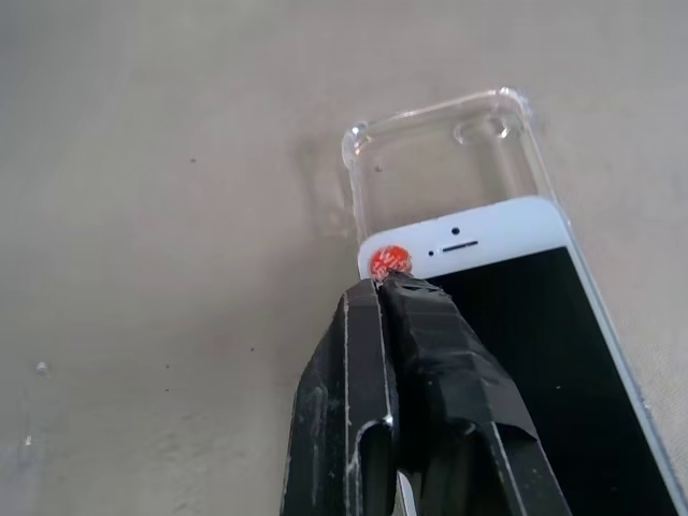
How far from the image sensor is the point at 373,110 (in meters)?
0.148

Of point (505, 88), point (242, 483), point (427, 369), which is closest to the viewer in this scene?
point (427, 369)

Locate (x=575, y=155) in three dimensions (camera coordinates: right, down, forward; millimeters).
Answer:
(71, -31, 126)

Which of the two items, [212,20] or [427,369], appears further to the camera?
[212,20]

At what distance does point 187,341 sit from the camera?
0.421ft

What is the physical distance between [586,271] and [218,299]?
0.348ft

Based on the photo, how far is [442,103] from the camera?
5.60 inches

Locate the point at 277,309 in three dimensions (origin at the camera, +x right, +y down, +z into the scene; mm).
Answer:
(-18, 15, 127)

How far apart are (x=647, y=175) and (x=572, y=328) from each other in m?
0.050

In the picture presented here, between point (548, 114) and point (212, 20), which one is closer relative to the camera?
point (548, 114)

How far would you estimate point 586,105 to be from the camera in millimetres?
131

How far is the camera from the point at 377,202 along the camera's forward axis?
137 millimetres

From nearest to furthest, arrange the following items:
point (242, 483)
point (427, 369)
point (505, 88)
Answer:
point (427, 369) → point (242, 483) → point (505, 88)

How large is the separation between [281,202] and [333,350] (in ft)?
0.273

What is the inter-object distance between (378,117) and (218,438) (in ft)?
0.370

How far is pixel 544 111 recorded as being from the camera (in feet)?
0.439

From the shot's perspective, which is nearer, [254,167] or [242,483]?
[242,483]

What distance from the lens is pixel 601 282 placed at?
11.1 cm

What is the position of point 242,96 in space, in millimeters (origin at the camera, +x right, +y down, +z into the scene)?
(-36, -61, 159)

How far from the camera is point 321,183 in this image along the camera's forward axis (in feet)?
0.464

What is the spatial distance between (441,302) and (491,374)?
0.056 ft

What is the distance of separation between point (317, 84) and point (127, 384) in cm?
12.0

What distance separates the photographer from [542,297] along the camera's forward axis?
11.4 centimetres
